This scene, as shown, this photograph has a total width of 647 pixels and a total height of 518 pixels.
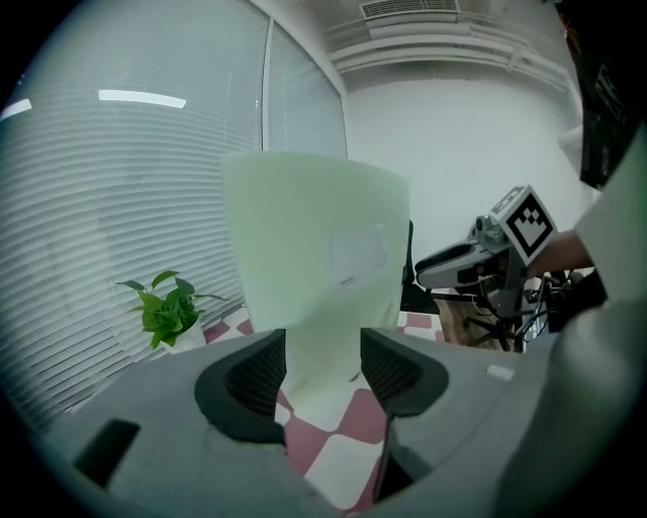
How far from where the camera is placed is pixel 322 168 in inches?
4.28

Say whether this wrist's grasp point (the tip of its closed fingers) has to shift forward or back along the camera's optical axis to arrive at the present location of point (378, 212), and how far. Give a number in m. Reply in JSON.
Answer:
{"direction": "forward", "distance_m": 0.050}

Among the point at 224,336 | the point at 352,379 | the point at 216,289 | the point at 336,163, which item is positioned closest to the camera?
the point at 336,163

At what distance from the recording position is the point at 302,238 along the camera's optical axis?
113 mm

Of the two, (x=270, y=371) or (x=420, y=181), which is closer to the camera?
(x=270, y=371)

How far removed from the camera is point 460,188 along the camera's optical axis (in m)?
1.22

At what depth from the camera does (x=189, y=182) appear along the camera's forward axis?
0.33 meters

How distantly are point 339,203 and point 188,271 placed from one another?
473mm

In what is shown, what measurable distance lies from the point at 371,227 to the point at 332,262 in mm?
61

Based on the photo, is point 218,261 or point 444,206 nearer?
point 218,261

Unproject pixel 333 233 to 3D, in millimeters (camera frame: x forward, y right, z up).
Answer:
(128, 7, 20)

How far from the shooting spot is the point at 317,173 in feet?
0.35

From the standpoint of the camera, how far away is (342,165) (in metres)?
0.12

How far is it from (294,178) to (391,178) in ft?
0.37

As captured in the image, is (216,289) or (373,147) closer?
(216,289)

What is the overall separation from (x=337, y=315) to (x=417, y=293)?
116.3 centimetres

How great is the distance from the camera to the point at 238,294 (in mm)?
515

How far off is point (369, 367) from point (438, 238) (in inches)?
72.52

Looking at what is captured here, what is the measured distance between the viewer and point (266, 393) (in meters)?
0.06

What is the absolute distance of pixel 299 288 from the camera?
120mm

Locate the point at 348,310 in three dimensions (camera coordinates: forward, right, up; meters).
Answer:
(0.160, 0.026, -0.058)

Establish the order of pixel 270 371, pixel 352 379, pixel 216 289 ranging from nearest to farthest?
pixel 270 371
pixel 352 379
pixel 216 289

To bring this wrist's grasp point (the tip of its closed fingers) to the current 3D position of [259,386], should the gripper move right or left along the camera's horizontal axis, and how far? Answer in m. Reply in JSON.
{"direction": "left", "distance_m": 0.040}

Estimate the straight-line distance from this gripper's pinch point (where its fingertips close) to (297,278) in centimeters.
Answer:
4.7

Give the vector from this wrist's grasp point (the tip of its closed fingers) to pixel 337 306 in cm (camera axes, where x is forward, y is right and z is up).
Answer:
(3.8, 0.4, 0.4)

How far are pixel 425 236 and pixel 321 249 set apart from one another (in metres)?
1.76

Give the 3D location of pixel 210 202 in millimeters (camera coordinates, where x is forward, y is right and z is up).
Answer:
(401, -360, 170)
